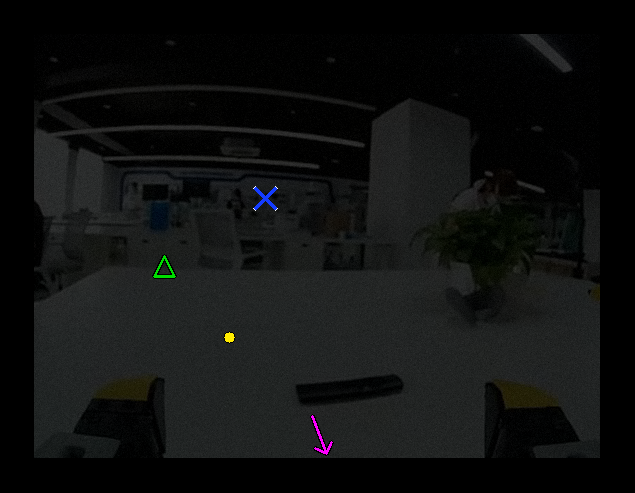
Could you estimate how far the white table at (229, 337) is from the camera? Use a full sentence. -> In camera coordinates, the white table at (229, 337) has a depth of 52.9 centimeters.
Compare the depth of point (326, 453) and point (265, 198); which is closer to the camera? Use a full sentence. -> Out of point (326, 453) and point (265, 198), closest to the camera is point (326, 453).
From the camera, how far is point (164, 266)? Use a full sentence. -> Point (164, 266) appears at a camera distance of 238.4 centimeters.
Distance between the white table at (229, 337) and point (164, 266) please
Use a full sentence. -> The Euclidean distance from the white table at (229, 337) to point (164, 266) measures 221.0 centimeters.
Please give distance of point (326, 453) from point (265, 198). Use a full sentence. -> Point (326, 453) and point (265, 198) are 518.3 centimeters apart.
